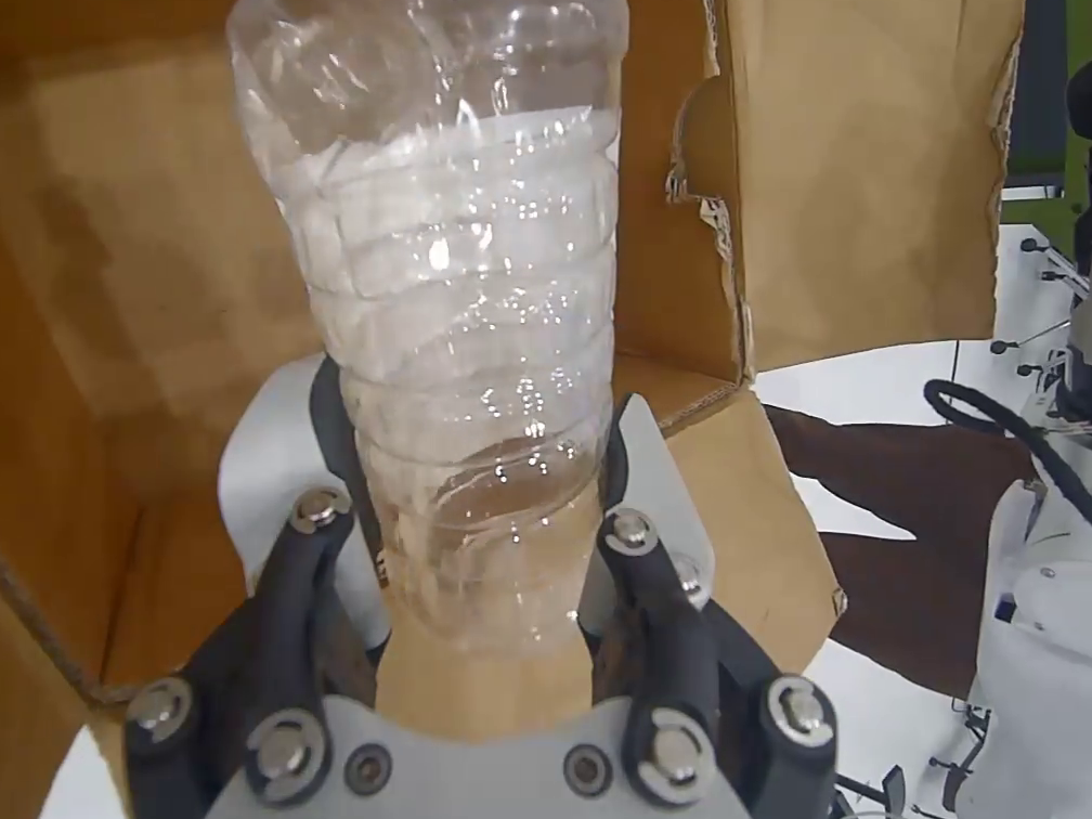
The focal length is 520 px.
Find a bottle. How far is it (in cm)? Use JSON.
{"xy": [428, 43], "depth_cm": 7.3}
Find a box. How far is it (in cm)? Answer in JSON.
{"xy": [56, 286], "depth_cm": 24.3}
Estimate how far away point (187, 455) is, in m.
0.287
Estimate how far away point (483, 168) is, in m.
0.081
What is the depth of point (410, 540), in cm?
11.5
